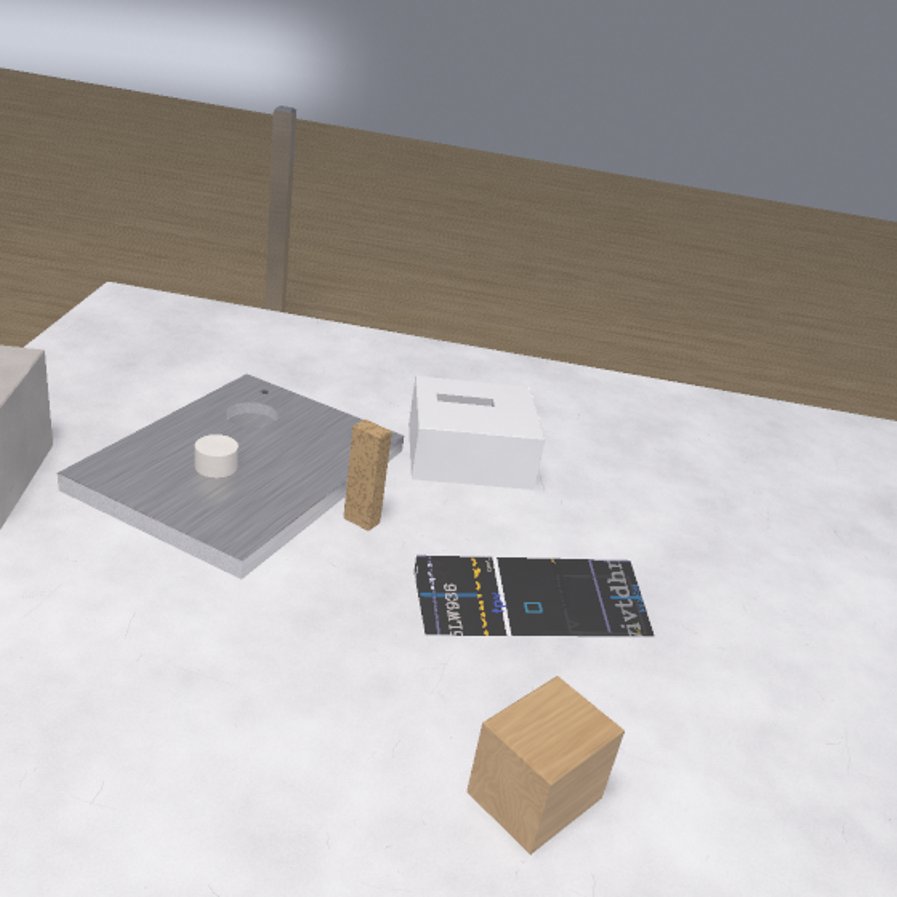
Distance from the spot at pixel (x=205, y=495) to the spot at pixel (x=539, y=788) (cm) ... 26.1 cm
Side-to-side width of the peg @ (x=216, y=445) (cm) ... 2.5 cm
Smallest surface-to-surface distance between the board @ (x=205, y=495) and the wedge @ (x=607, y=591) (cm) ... 6.9 cm
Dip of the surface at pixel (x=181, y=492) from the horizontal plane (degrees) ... 0°
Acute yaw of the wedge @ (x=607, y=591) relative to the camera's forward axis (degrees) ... 77°
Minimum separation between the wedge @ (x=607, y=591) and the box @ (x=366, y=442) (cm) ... 4.1 cm
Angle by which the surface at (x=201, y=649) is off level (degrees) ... 0°
